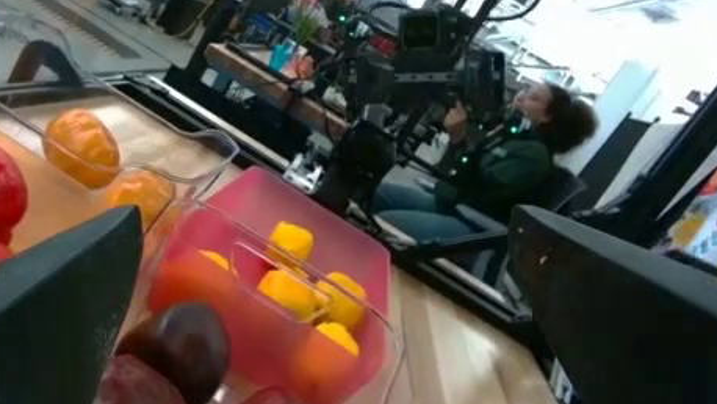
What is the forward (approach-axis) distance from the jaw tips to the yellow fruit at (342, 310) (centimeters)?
roughly 27.1 centimeters

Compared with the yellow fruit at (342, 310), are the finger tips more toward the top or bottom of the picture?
top

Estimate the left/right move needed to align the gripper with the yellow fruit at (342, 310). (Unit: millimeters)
right by 39 millimeters

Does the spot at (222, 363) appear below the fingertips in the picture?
yes

